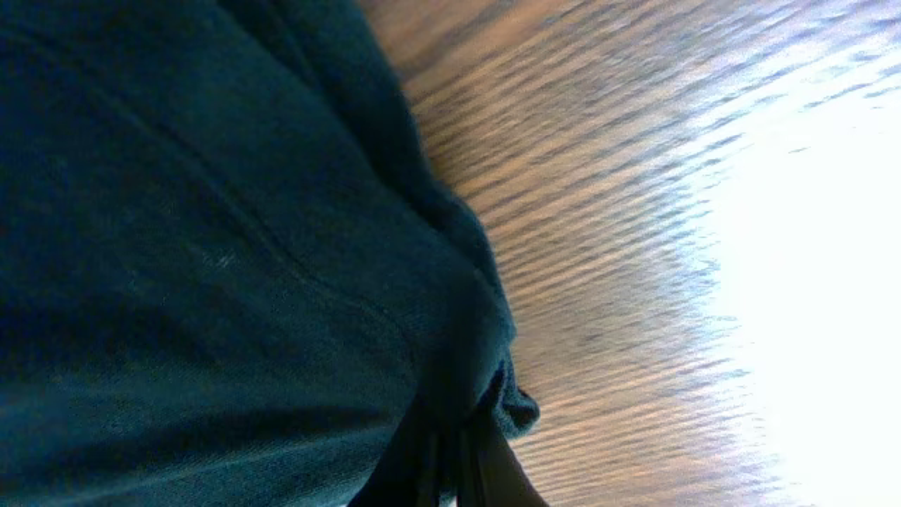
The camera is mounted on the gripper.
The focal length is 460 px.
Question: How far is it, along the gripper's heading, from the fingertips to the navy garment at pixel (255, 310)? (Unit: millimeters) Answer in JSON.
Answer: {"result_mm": 5}

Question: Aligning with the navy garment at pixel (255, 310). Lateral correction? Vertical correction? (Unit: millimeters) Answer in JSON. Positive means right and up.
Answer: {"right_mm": -38, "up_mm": 23}

